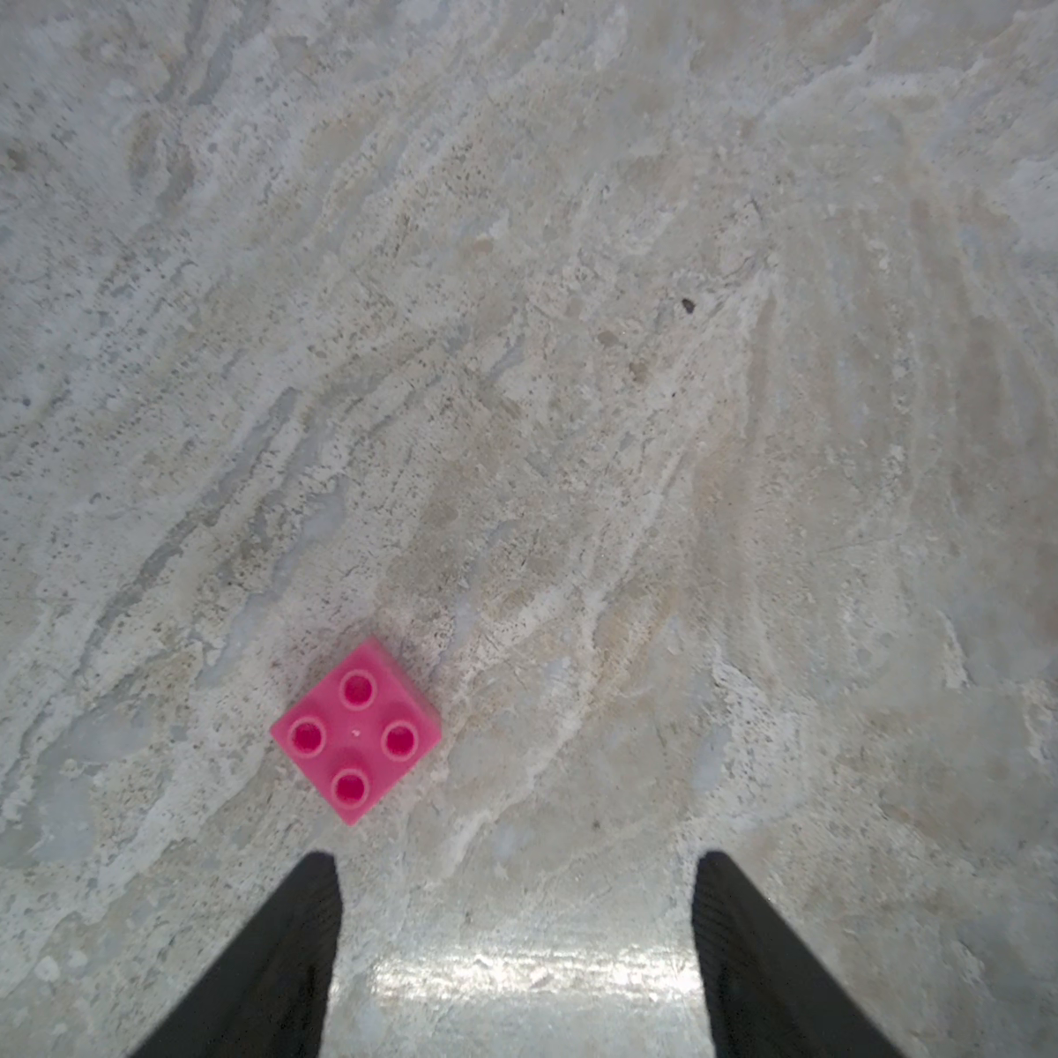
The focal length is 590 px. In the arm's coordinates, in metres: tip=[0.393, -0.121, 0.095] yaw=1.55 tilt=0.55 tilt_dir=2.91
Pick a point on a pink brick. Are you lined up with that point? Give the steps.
Pink brick: at (357, 733)
Spot straight below the gripper: (484, 742)
Offset right in the image: about -0.034 m
Offset up in the image: about 0.007 m
Image right, in the arm's axes = (cos(yaw), sin(yaw)) = (cos(1.55), sin(1.55)) = (0.021, 1.000)
Image up, in the arm's axes = (-sin(yaw), cos(yaw)) = (-1.000, 0.021)
Move = offset right * image right + offset up * image up = -0.034 * (0.021, 1.000) + 0.007 * (-1.000, 0.021) = (-0.008, -0.034) m
New position = tip + move = (0.393, -0.121) + (-0.008, -0.034) = (0.385, -0.155) m
Distance to move = sqrt((-0.008)^2 + (-0.034)^2) = 0.035 m
Lined up (within 0.02 m)? 0.035 >= 0.02, so no
